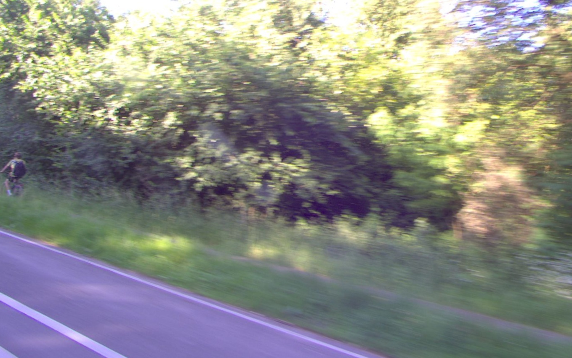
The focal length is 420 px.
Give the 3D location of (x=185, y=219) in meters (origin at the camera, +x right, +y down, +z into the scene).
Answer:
(-3.00, 1.18, 12.70)

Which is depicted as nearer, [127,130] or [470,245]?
[470,245]

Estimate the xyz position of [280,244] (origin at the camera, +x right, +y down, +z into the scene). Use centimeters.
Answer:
(-13, 164, 1086)

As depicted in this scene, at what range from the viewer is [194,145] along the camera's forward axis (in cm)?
1490

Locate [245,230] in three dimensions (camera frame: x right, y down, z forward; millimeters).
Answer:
(-1129, 1390, 11632)

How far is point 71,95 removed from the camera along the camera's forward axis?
16.3 m

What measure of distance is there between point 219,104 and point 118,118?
261 inches

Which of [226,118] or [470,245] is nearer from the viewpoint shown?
[470,245]

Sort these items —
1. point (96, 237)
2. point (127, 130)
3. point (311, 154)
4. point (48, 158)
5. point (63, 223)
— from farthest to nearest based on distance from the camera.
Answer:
point (48, 158) → point (127, 130) → point (311, 154) → point (63, 223) → point (96, 237)

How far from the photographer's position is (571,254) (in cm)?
846

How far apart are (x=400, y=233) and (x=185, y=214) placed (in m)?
7.16

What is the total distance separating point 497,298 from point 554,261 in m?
1.76

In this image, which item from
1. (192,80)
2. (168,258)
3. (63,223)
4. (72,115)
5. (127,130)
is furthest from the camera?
(72,115)

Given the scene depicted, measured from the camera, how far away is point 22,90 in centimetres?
1658

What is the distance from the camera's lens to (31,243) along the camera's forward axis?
8.42 metres

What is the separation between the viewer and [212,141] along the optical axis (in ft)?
42.6

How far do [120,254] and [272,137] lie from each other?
6.21 m

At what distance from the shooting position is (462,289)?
8019mm

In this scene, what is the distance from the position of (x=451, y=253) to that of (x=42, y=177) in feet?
60.5

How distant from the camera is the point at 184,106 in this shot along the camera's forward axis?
1353 cm

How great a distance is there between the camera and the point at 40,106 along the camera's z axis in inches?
648

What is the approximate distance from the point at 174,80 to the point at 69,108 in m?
7.70

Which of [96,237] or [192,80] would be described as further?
[192,80]
